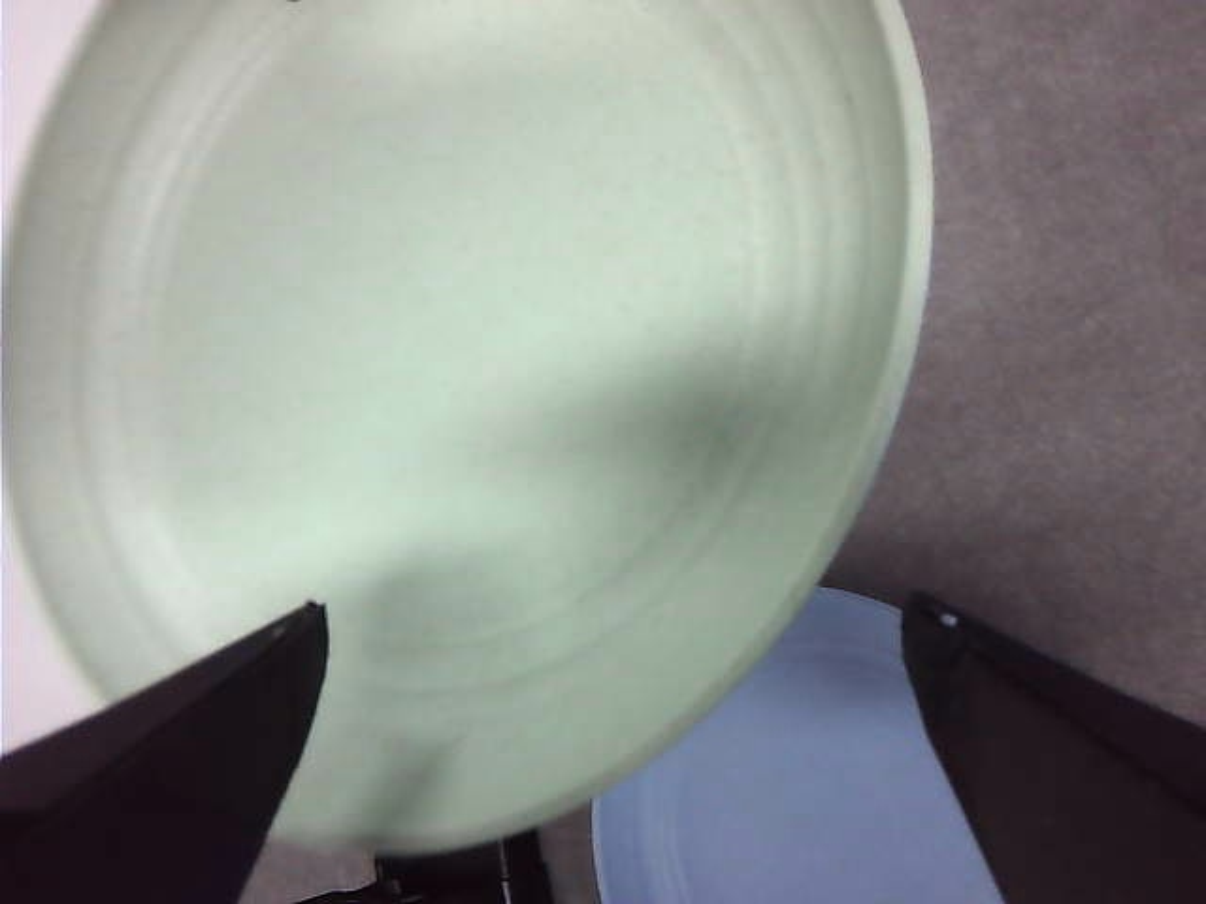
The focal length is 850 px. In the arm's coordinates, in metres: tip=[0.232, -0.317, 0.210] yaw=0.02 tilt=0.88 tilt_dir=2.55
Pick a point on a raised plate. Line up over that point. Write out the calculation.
Raised plate: pixel (453, 375)
Going straight down, the gripper lands at: (729, 614)
Error right in the image ≈ -0.066 m
Error up in the image ≈ 0.051 m
Image right, in the arm's axes = (cos(yaw), sin(yaw)) = (cos(0.02), sin(0.02)) = (1.000, 0.020)
Image up, in the arm's axes = (-sin(yaw), cos(yaw)) = (-0.020, 1.000)
Move = error right * image right + error up * image up = -0.066 * (1.000, 0.020) + 0.051 * (-0.020, 1.000) = (-0.067, 0.050) m
Target = tip + move = (0.232, -0.317) + (-0.067, 0.050) = (0.165, -0.267) m
Length of the move = sqrt((-0.067)^2 + 0.050^2) = 0.084 m
Lined up already (within 0.02 m)? 0.084 >= 0.02, so no
